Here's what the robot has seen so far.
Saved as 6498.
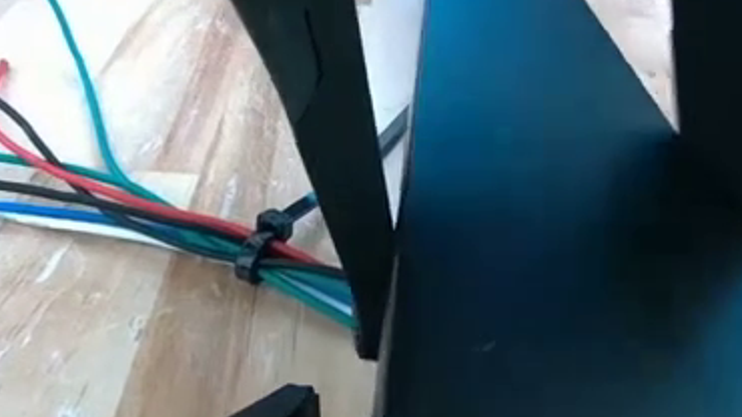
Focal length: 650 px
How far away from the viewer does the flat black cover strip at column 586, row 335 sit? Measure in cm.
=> The image puts the flat black cover strip at column 586, row 335 at a depth of 6.9 cm.
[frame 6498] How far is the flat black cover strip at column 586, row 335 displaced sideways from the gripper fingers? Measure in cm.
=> Compared with the fingertips, the flat black cover strip at column 586, row 335 sits off to the side by 0.4 cm to the right.
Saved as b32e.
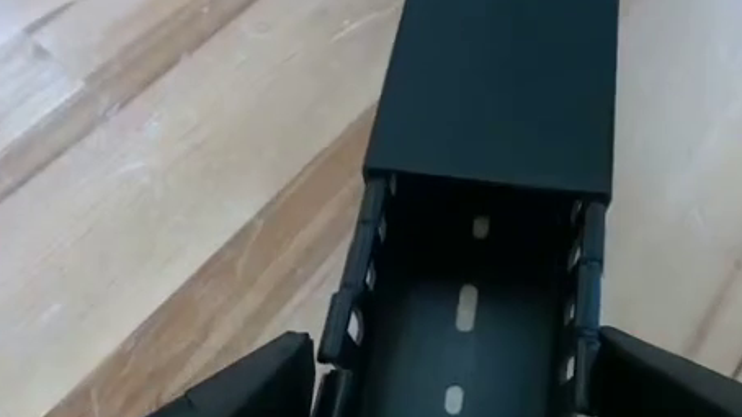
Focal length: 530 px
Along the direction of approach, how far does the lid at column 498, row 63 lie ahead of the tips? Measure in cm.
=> In the gripper's forward direction, the gap from the tips to the lid at column 498, row 63 measures 2.1 cm.
